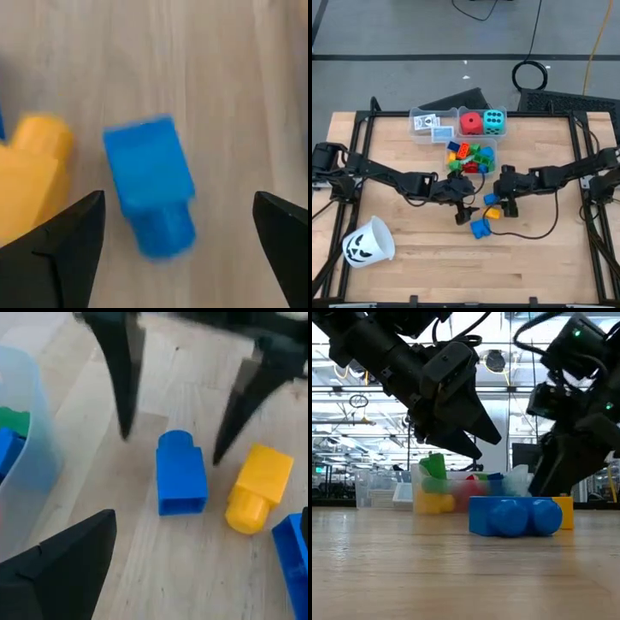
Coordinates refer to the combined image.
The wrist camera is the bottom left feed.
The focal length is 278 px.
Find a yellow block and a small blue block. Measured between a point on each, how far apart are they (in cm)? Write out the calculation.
Yellow block: at (258, 486), depth ≈ 18.8 cm
Small blue block: at (181, 473), depth ≈ 18.9 cm
Difference in the image plane ≈ 5.2 cm
Depth difference = 18.9 − 18.8 = 0.1 cm
Distance = √(difference in the image plane² + depth difference²) = √(5.2² + 0.1²) = 5.2 cm
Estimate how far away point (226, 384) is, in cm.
26.9
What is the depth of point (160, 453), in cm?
19.7
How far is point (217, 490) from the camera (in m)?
0.214
